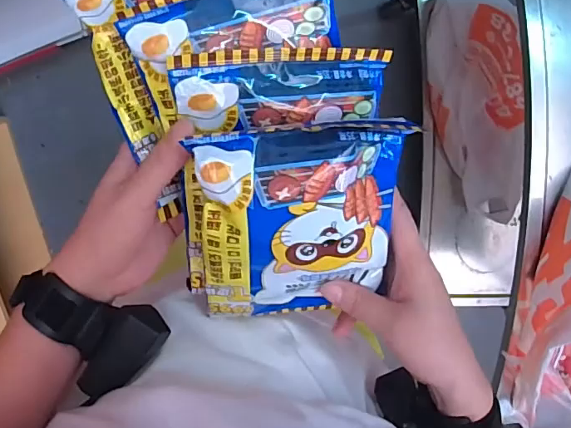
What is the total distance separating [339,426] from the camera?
28.9 centimetres

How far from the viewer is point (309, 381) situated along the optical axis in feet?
1.113

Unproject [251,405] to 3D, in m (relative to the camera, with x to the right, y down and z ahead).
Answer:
(-0.016, 0.109, 0.278)

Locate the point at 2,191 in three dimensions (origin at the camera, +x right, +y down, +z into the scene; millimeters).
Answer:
(-684, -60, 1105)

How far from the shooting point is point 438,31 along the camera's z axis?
95.9 centimetres

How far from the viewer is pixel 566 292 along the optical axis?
53.4 cm

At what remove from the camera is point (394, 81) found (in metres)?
1.252

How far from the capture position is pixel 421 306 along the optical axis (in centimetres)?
31.2

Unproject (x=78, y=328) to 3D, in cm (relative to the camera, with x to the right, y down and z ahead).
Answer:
(-13.2, 7.5, 30.6)

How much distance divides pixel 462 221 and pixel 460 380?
82.4 centimetres

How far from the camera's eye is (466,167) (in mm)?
1025

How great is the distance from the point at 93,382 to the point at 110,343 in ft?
0.110

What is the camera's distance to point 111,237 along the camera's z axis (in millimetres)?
289

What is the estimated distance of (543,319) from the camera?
21.20 inches
